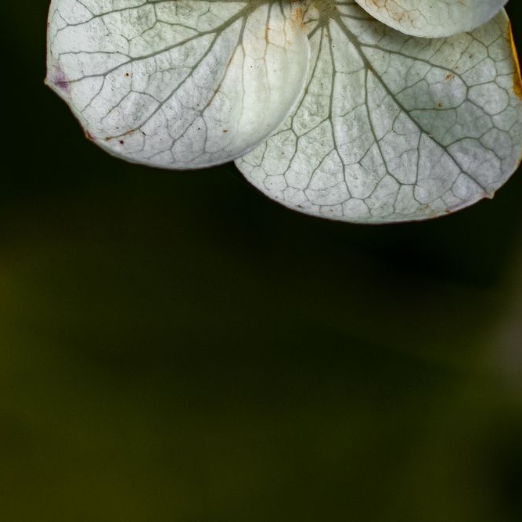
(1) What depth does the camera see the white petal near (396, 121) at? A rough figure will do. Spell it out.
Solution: One hundred sixty millimetres.
